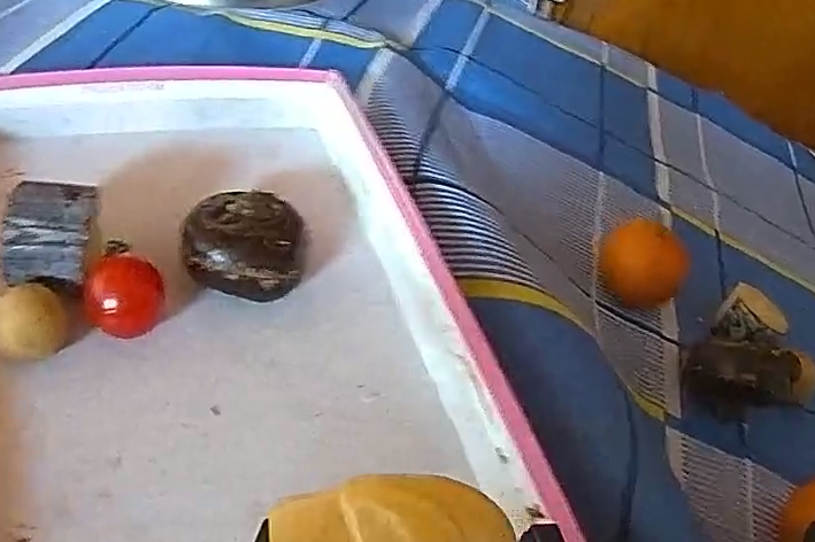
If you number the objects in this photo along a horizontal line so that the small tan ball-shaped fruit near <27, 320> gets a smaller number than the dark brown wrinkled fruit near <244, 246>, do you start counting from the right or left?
left
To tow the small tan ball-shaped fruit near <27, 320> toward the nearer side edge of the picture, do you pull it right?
no
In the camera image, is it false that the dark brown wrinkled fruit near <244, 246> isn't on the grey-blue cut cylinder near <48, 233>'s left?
no
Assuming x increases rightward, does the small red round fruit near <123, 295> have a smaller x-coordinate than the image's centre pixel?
yes
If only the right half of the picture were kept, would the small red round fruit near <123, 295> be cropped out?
yes
